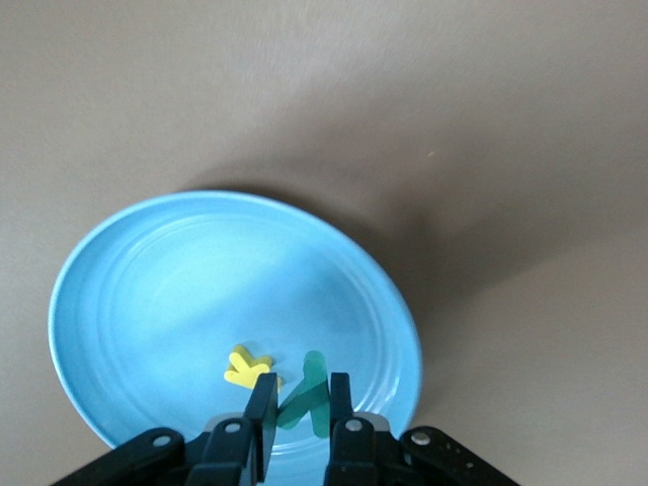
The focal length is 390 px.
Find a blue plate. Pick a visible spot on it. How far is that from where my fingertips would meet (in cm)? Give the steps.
Where the fingertips would meet: pixel (302, 395), depth ≈ 16.4 cm
Blue plate: pixel (187, 275), depth ≈ 20.9 cm
Ahead = object depth - fingertip depth = 20.9 - 16.4 = 4.5 cm
Right of the fingertips ≈ -6.4 cm
Down from the fingertips ≈ -4.7 cm
Total distance = √(ahead² + right² + down²) = √(4.5² + (-6.4)² + (-4.7)²) = 9.1 cm
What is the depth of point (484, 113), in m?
0.18
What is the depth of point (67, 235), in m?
0.21
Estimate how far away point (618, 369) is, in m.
0.22
